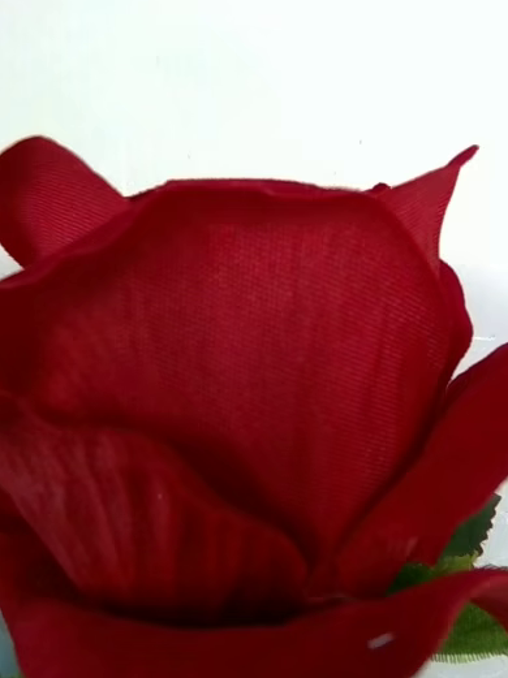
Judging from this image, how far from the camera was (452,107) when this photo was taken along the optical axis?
4.63 inches

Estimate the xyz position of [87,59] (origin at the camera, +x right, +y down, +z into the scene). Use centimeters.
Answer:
(-4.0, -6.8, 12.4)

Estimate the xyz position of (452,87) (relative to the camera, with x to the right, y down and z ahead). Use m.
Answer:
(0.046, -0.058, 0.118)

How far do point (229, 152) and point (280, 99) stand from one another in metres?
0.017

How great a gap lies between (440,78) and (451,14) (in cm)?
1.5

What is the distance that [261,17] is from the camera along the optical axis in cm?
12.2

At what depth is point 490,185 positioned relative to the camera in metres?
0.116

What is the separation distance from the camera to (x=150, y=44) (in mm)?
123

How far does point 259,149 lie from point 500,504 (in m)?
0.097

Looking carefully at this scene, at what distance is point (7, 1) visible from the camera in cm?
12.6

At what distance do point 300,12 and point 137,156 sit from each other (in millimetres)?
51

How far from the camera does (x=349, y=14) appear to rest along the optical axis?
0.120m

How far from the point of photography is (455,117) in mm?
117

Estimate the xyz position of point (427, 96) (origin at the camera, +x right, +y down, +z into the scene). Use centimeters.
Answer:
(4.0, -5.6, 11.8)

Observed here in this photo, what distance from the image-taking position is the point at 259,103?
4.74 inches

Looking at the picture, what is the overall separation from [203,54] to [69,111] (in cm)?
3.5

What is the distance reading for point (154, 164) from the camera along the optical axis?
0.121 meters

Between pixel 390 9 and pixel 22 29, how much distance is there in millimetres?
88
